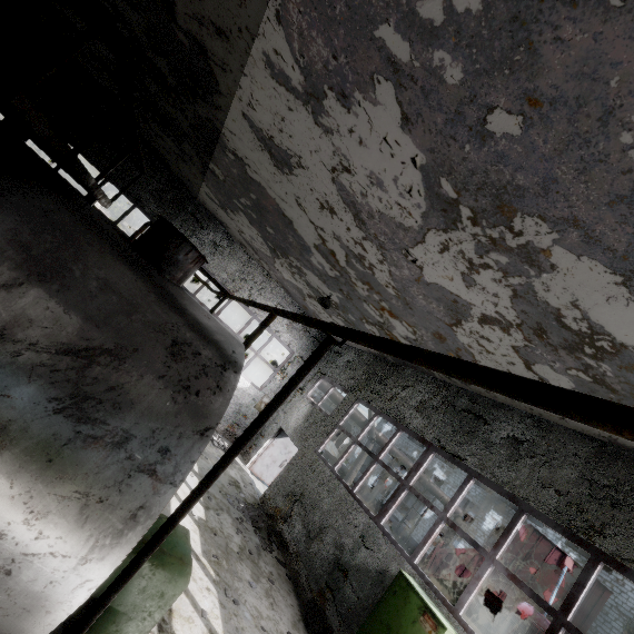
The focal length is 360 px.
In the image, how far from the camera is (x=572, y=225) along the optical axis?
12.4ft

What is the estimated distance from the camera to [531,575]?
12.7 m

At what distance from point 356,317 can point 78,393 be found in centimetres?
999

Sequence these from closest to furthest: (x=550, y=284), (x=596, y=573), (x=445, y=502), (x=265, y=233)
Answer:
(x=550, y=284) → (x=596, y=573) → (x=265, y=233) → (x=445, y=502)

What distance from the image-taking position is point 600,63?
259cm

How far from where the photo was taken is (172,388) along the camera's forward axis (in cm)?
304

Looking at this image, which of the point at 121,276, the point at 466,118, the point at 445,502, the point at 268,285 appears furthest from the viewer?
the point at 445,502

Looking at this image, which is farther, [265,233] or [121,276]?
[265,233]

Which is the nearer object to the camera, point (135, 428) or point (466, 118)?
point (135, 428)

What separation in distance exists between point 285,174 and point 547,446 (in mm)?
7898

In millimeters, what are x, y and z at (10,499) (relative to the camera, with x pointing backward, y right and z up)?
(-2329, -2027, -1208)

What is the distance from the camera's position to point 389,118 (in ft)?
14.2

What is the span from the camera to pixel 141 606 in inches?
164

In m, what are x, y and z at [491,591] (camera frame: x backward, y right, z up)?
(-12.74, 6.14, -9.67)

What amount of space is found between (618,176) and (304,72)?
3801 mm

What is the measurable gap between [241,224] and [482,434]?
33.1ft

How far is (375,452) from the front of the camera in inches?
1738

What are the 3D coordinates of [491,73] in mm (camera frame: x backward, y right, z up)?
(-3149, 1533, 2146)

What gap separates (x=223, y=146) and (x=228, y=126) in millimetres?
1115

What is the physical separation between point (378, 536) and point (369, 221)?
7405 millimetres

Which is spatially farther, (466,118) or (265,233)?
(265,233)

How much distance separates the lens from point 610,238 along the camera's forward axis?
11.8 feet

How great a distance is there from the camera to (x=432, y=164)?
4.43 m
